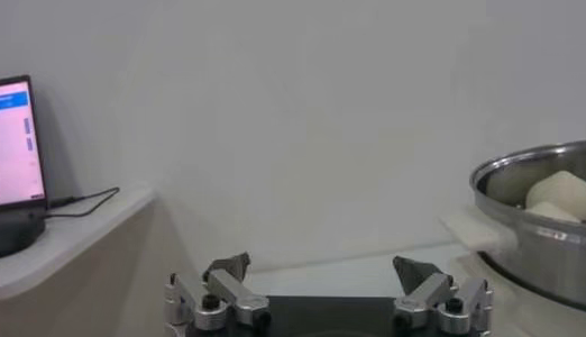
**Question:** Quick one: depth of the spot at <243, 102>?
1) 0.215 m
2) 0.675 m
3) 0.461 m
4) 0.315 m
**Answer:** 2

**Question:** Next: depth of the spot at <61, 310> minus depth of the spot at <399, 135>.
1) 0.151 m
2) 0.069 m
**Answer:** 1

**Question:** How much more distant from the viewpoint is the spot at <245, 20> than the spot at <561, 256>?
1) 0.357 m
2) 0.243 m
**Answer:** 1

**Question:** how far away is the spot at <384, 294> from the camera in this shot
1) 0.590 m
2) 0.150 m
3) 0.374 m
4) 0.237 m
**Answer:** 1

